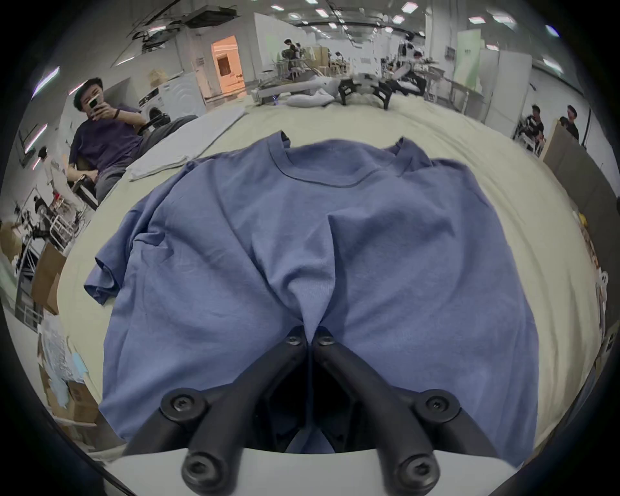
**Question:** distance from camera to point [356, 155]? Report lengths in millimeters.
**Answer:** 185 millimeters

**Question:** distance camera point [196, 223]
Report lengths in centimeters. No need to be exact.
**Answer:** 14 centimeters

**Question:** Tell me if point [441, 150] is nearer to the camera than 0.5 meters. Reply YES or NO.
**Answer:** YES

